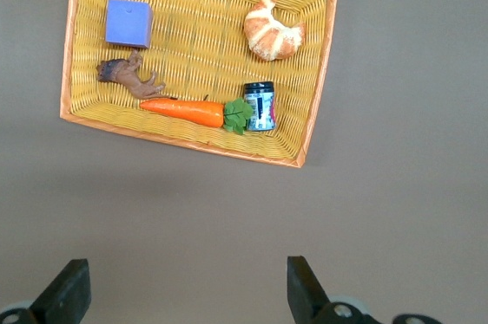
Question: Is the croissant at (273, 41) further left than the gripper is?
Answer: no

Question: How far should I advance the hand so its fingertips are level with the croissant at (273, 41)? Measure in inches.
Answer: 14.9 inches

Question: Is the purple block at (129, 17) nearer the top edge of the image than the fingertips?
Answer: yes

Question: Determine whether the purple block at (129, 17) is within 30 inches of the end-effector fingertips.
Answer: yes

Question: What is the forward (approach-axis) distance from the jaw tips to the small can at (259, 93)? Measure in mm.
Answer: 385 millimeters

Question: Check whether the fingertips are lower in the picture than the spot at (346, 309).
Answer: no

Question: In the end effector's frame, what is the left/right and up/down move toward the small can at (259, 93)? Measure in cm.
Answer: right: 8.9 centimeters / up: 9.1 centimeters

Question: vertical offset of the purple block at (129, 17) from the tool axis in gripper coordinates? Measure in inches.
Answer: up: 8.0 inches

